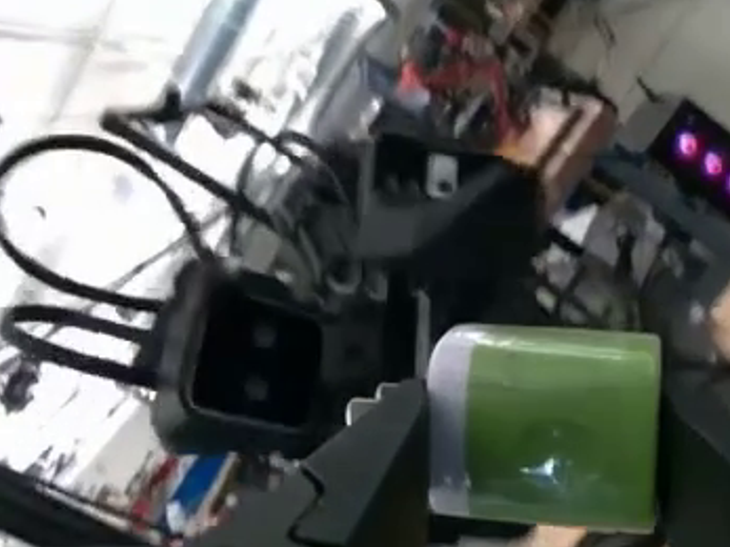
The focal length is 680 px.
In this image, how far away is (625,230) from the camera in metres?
2.487

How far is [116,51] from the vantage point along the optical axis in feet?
14.669

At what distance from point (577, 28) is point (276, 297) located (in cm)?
634.0

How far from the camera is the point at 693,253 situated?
2.080 meters

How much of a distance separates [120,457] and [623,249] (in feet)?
13.158

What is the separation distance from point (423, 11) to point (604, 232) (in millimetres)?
3280

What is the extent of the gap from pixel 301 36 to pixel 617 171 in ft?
11.689

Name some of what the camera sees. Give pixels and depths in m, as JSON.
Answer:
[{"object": "green block", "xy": [550, 432], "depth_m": 0.093}]

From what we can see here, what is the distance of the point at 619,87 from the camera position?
473.1 centimetres

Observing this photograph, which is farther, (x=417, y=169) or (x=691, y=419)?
(x=417, y=169)

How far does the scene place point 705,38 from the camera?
3802mm

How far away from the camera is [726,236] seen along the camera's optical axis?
6.429 ft

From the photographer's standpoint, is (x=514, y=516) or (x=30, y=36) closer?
(x=514, y=516)

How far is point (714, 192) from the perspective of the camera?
7.138 feet

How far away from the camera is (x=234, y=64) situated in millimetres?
4847

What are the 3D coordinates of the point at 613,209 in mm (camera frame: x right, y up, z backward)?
(1009, 264, -2669)

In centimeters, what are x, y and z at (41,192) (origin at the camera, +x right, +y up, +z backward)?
(-201.5, 50.9, -476.3)

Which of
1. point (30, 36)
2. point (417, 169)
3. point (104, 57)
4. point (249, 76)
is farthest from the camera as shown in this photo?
point (249, 76)
